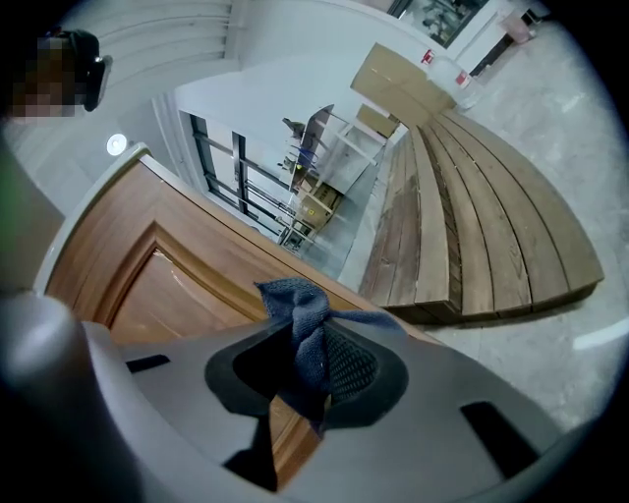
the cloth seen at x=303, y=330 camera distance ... 0.09 m
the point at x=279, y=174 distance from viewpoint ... 3.22 m
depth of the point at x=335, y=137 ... 1.56 m
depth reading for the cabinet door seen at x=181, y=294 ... 0.09 m
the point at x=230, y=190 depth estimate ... 4.59 m
